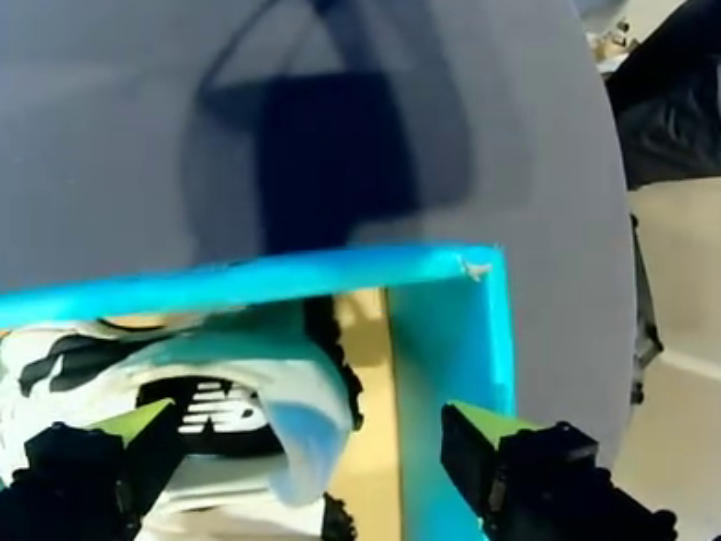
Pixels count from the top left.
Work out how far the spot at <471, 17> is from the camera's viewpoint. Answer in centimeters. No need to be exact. 25 centimeters
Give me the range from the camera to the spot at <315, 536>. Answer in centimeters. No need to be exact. 21 centimeters
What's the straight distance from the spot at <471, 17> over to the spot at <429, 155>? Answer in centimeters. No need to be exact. 13 centimeters
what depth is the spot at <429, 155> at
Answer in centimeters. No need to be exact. 25 centimeters
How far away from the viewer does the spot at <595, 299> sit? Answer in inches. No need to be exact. 11 inches
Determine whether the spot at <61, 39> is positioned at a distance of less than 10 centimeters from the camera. No
